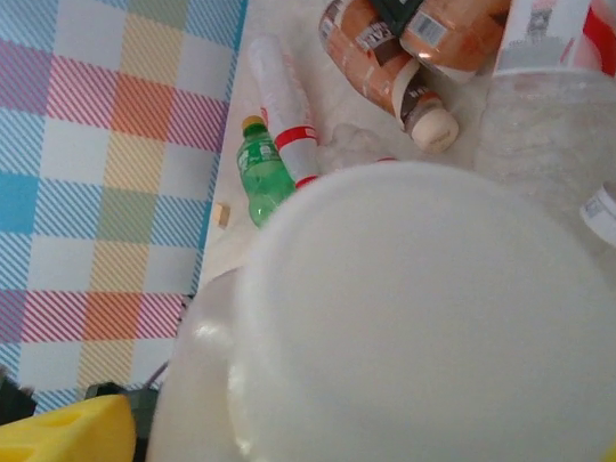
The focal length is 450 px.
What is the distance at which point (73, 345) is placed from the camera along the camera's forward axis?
71.7 centimetres

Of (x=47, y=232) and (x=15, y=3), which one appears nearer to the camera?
(x=15, y=3)

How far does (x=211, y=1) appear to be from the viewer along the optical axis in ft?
2.391

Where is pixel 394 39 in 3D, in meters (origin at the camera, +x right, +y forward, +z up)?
(0.068, 0.362, 0.152)

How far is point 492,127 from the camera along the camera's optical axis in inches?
10.20

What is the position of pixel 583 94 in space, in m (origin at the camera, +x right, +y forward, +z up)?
(0.138, 0.228, 0.069)

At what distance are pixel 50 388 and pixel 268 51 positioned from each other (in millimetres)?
628

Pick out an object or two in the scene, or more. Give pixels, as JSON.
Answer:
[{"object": "white cap", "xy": [430, 339]}]

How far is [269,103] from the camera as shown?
49.6cm

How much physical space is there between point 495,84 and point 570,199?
0.076 m

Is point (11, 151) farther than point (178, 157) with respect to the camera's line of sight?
No

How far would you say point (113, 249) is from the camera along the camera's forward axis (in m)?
0.722

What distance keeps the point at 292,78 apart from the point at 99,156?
35.3 cm

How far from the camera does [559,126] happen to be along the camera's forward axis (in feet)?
0.763

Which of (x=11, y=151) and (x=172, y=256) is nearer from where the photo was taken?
(x=11, y=151)

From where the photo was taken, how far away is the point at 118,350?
761 millimetres

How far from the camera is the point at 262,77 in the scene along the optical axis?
512mm

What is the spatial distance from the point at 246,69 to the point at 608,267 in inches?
22.21
